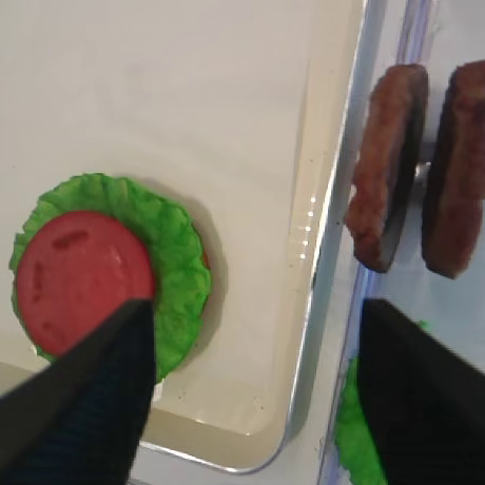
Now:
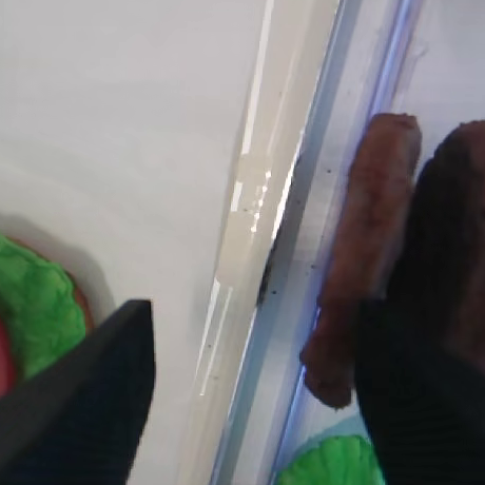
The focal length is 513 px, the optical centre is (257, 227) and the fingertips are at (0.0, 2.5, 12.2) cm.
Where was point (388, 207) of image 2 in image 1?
[392, 112]
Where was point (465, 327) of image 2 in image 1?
[453, 182]
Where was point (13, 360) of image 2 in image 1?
[153, 273]
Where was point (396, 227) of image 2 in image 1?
[398, 124]
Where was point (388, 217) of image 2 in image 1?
[392, 118]
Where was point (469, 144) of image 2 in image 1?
[456, 75]
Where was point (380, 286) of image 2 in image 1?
[389, 162]
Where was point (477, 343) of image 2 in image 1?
[461, 192]
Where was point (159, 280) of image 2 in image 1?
[251, 217]
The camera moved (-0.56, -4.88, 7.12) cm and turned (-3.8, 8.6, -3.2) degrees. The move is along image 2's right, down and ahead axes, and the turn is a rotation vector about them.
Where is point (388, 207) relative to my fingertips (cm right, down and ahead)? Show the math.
In image 1: (392, 112)
Lens distortion: small
Corrected for the turn = (392, 112) rotated by (3.8, -8.6, 3.2) degrees = (321, 85)
Parallax in y = 85 - 207 = -122 px
Pixels from centre = 85 - 227 = -142 px
Depth = (focal length * move down - pixels from centre * move ahead) / parallax = (513 * (-4.88) - (-142) * 7.12) / (-122) = (-2503.44 - (-1011.04)) / (-122) = -1492.4 / (-122) = 12.2 cm
Right of the camera = (x - centre x) * depth / focal length = (388 - 257) * 12.2 / 513 = 3.1 cm
Down from the camera = (y - centre y) * depth / focal length = (207 - 227) * 12.2 / 513 = -0.5 cm
Offset = (right, down, depth) - fingertips = (3.1, -0.5, 12.2) - (0.0, 2.5, 12.2) = (3.1, -3.0, 0.0) cm
Between the fingers? no
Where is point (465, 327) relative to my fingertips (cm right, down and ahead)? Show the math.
In image 1: (453, 182)
Lens distortion: small
Corrected for the turn = (453, 182) rotated by (3.8, -8.6, 3.2) degrees = (373, 159)
Parallax in y = 159 - 327 = -168 px
Pixels from centre = 159 - 227 = -68 px
Depth = (focal length * move down - pixels from centre * move ahead) / parallax = (513 * (-4.88) - (-68) * 7.12) / (-168) = (-2503.44 - (-484.16)) / (-168) = -2019.28 / (-168) = 12.0 cm
Right of the camera = (x - centre x) * depth / focal length = (465 - 257) * 12.0 / 513 = 4.9 cm
Down from the camera = (y - centre y) * depth / focal length = (327 - 227) * 12.0 / 513 = 2.3 cm
Offset = (right, down, depth) - fingertips = (4.9, 2.3, 12.0) - (0.0, 2.5, 12.2) = (4.9, -0.2, -0.2) cm
Between the fingers? maybe
